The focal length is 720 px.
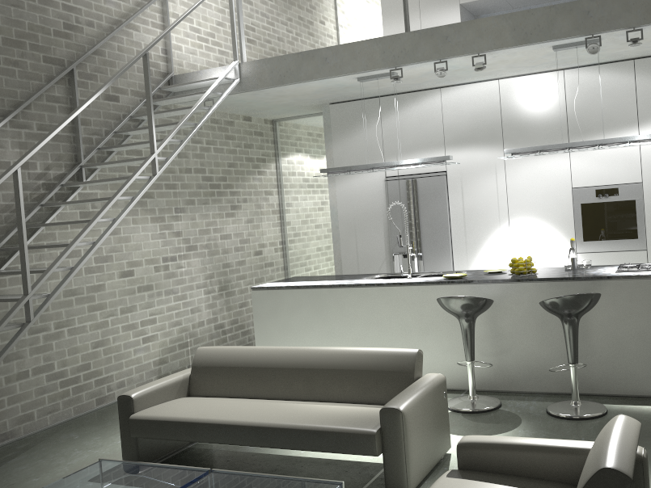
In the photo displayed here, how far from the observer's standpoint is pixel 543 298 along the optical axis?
591 centimetres

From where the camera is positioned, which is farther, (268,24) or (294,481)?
(268,24)

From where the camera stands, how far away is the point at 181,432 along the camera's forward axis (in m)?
4.66

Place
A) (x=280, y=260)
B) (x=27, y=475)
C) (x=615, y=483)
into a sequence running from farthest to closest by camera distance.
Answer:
(x=280, y=260) > (x=27, y=475) > (x=615, y=483)

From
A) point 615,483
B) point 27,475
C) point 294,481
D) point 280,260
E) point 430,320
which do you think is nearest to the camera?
point 615,483

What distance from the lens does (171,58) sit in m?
7.90

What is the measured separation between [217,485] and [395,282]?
120 inches

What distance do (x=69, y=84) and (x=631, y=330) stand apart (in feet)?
17.6

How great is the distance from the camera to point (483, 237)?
26.3ft

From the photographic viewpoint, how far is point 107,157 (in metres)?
6.99

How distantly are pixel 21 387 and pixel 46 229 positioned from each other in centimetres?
135

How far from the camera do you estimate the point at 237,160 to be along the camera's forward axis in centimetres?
907

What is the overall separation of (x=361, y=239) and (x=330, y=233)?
99 cm

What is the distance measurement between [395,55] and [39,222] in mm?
3550

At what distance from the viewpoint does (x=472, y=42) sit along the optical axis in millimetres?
6413

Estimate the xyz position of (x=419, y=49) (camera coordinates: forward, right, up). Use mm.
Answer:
(6644, 878, 1821)

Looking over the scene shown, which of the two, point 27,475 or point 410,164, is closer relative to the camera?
point 27,475

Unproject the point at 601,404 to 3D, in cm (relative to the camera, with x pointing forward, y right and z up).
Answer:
(542, 211, -123)

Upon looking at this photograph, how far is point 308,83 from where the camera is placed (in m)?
7.36

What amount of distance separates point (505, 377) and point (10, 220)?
14.3 ft

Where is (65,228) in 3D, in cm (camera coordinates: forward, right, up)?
(657, -234, 14)

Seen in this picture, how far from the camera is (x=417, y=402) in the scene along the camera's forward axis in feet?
13.9
